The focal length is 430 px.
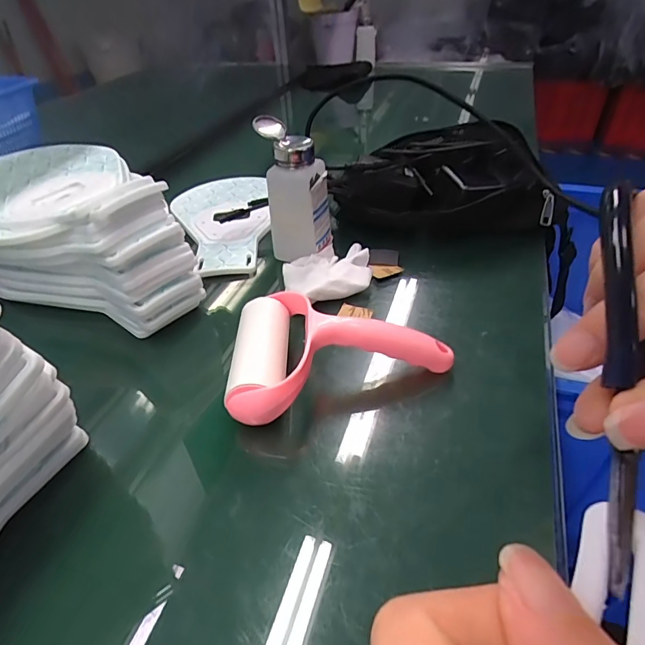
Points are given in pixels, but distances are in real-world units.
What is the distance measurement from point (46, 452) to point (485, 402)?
0.318 m

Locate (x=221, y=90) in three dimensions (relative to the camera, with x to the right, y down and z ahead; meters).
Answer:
(-0.297, -0.680, 1.275)

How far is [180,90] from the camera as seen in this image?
133.6cm

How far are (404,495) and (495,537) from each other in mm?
58

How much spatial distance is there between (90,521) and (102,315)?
20.7 cm

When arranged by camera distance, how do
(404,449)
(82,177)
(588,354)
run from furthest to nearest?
(82,177) > (404,449) > (588,354)

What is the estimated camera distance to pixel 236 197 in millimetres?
628

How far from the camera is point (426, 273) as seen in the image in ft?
1.533

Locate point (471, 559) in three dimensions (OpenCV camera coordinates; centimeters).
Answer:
(8.6, 13.7, 25.2)

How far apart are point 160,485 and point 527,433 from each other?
90.6 cm

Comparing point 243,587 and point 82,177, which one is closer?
point 243,587

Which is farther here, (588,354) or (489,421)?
(489,421)

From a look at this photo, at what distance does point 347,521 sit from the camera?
10.67 inches

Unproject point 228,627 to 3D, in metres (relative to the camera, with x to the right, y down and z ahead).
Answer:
(-0.051, 0.167, 0.238)

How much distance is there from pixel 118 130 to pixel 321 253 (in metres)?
1.455

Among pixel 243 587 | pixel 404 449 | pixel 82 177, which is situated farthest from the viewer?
pixel 82 177

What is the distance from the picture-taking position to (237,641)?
22.9 centimetres

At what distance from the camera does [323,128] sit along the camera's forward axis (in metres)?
1.304

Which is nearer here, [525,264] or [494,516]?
[494,516]

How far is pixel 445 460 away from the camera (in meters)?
0.300

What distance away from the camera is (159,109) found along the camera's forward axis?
143.7 centimetres

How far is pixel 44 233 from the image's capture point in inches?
14.53

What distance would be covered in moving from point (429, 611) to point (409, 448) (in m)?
0.239
